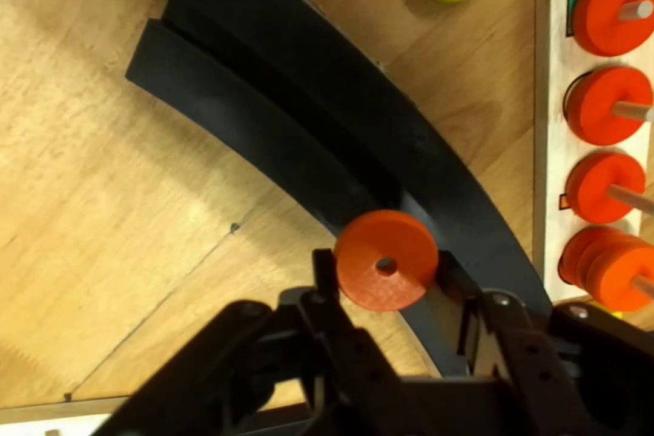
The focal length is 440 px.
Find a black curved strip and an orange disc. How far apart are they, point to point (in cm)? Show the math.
Black curved strip: at (256, 32), depth ≈ 17.1 cm
Orange disc: at (386, 250), depth ≈ 15.6 cm
Difference across the image ≈ 9.5 cm
Depth difference = 17.1 − 15.6 = 1.5 cm
Total distance = √(difference across the image² + depth difference²) = √(9.5² + 1.5²) = 9.6 cm
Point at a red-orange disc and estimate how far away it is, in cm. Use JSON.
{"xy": [604, 170], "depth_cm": 21.8}
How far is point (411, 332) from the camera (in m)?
0.224
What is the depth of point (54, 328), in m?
0.245
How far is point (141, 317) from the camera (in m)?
0.248
